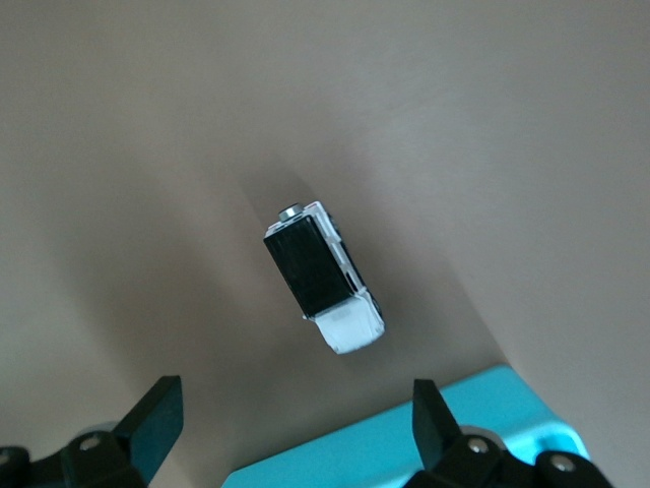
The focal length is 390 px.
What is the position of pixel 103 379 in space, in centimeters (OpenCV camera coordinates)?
(-22.5, 13.5, 39.1)

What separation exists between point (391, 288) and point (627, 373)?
0.212 meters

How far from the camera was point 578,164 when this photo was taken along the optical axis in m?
0.306

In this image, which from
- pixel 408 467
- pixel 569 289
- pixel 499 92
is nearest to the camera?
pixel 408 467

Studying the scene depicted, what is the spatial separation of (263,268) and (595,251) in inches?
10.92

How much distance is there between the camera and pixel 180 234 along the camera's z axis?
1.161ft

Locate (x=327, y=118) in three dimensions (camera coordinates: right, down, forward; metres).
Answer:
(0.000, -0.104, 0.321)

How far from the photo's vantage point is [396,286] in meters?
0.340

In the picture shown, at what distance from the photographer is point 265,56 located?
1.043 feet

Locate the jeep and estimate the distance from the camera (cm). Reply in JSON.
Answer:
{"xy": [322, 276], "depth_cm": 29.0}

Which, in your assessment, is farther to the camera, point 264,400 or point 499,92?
point 264,400

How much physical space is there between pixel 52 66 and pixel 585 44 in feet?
1.428

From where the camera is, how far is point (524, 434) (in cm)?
24.7

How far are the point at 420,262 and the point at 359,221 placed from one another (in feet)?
0.208

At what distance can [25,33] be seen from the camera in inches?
13.26

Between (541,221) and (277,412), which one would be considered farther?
(277,412)

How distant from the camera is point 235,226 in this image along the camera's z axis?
1.137ft

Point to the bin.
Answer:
(407,447)

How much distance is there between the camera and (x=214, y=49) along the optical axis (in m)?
0.321
